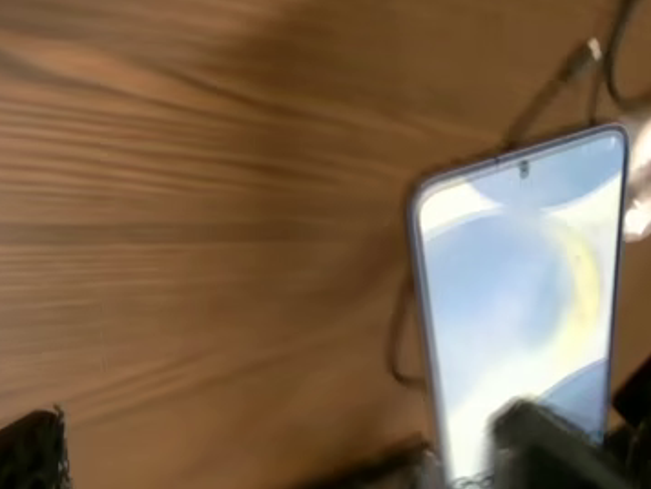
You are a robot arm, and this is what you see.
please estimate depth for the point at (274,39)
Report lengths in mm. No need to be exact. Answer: Approx. 249 millimetres
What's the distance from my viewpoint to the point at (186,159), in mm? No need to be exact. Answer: Approx. 258 millimetres
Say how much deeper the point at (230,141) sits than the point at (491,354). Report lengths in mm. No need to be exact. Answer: Approx. 59 millimetres
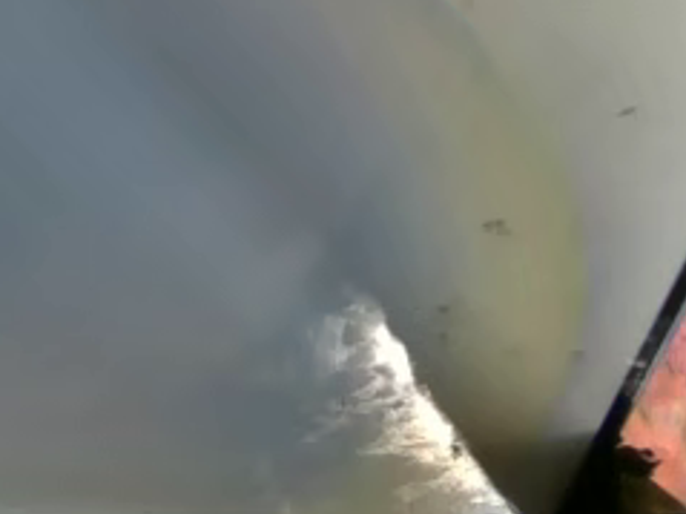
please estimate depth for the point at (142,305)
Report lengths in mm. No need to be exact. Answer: Approx. 74 millimetres
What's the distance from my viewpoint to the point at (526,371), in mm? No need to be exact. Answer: Approx. 86 millimetres
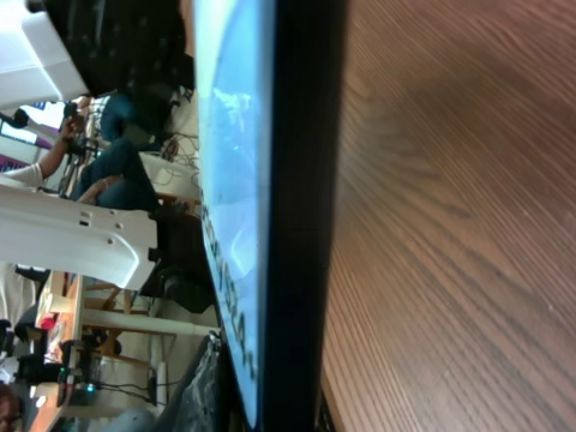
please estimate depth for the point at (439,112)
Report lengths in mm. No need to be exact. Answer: Approx. 360 millimetres
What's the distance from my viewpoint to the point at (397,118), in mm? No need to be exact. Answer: Approx. 398 millimetres
